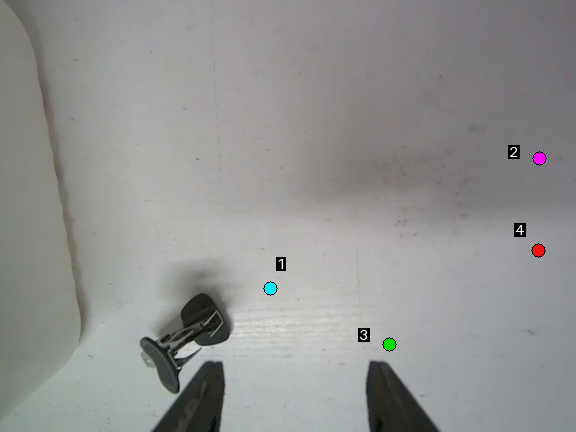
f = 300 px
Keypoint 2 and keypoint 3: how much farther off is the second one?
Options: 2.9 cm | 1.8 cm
2.9 cm

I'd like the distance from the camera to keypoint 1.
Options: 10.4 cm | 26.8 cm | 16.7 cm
16.7 cm

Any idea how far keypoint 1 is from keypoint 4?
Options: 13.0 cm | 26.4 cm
13.0 cm

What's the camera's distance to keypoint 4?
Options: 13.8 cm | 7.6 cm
13.8 cm

